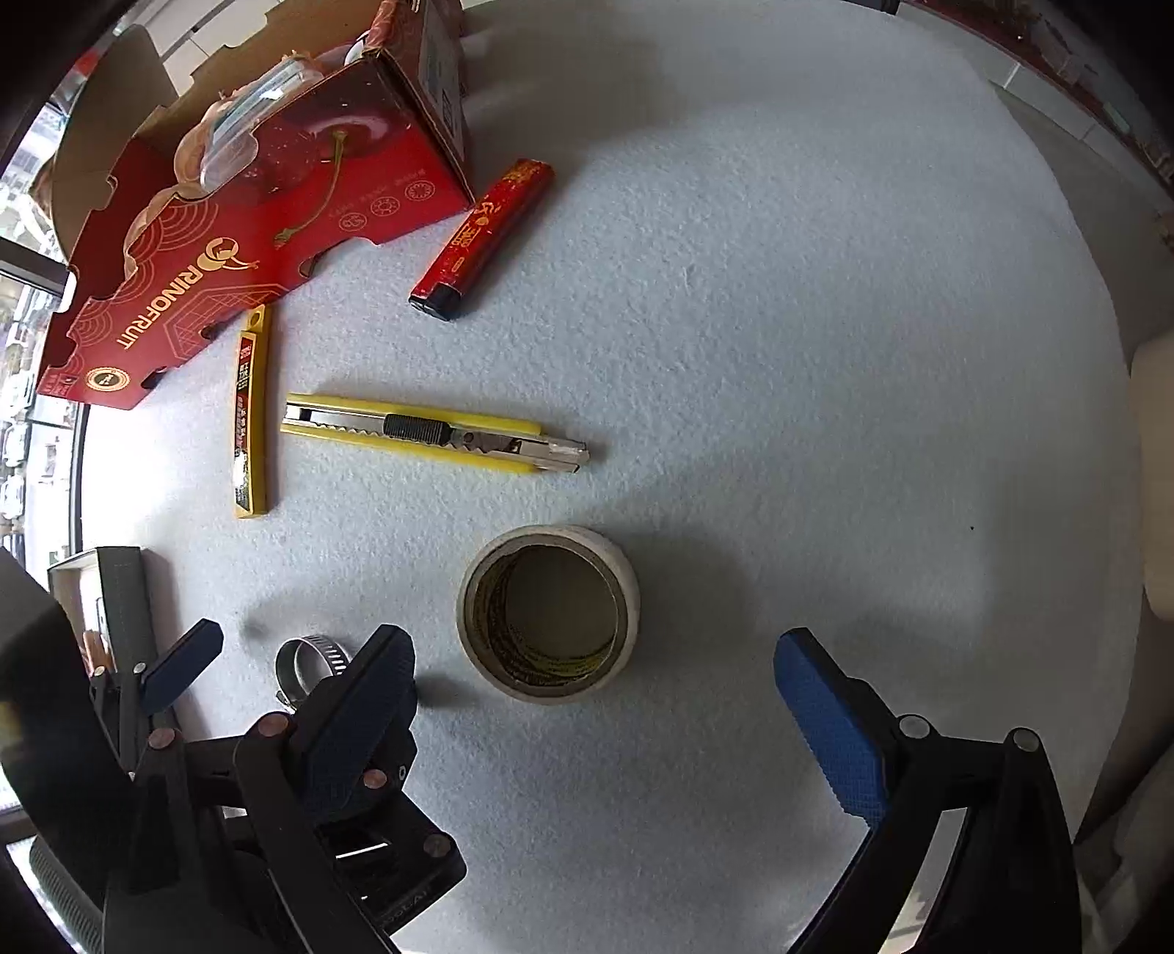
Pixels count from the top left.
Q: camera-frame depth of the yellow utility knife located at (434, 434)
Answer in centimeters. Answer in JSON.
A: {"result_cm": 14.0}
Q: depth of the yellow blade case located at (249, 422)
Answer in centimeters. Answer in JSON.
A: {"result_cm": 15.2}
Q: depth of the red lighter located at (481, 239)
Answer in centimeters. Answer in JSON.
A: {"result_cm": 14.1}
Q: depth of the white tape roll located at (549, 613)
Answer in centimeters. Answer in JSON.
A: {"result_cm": 14.0}
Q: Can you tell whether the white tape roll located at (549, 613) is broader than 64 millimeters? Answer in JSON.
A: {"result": false}
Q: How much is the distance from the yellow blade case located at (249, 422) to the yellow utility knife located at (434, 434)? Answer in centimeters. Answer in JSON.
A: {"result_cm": 9.8}
